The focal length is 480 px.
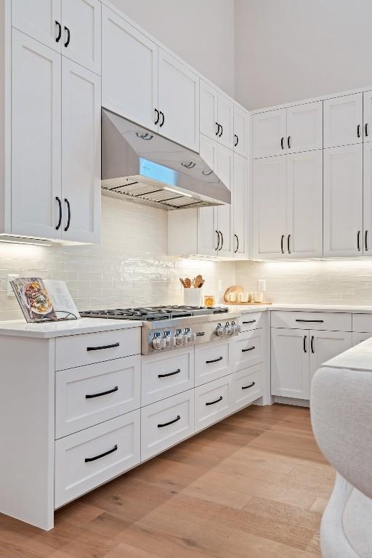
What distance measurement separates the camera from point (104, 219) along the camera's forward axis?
3.53 meters

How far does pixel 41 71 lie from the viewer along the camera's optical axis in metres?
2.61

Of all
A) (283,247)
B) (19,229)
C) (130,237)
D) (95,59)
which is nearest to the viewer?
(19,229)

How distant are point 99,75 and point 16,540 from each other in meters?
2.61

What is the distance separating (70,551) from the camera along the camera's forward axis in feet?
6.62

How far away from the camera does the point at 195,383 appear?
3355mm

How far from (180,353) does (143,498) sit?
0.96 meters

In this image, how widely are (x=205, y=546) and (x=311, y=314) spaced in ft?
8.67

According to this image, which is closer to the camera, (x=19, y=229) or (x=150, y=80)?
(x=19, y=229)

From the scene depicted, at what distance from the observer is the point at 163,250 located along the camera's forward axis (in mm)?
4188

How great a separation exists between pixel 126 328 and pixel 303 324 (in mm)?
2216

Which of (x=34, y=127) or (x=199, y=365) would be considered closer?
(x=34, y=127)

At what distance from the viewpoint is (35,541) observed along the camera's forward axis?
209 centimetres

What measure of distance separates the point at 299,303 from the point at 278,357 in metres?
0.77

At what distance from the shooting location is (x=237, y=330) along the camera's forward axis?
12.6 ft

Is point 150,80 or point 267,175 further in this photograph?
point 267,175

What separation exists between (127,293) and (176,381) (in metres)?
0.92

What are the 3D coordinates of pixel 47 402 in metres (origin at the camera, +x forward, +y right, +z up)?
(2.19, -0.64, -0.57)

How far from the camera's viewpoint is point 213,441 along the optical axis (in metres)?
3.43

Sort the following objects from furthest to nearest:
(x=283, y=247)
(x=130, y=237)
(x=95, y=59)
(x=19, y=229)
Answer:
(x=283, y=247) > (x=130, y=237) > (x=95, y=59) > (x=19, y=229)

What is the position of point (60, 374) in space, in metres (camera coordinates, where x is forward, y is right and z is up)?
(2.25, -0.59, -0.45)

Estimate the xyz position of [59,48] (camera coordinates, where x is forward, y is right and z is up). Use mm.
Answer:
(2713, -720, 1317)

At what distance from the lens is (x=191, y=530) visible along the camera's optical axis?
2195 millimetres
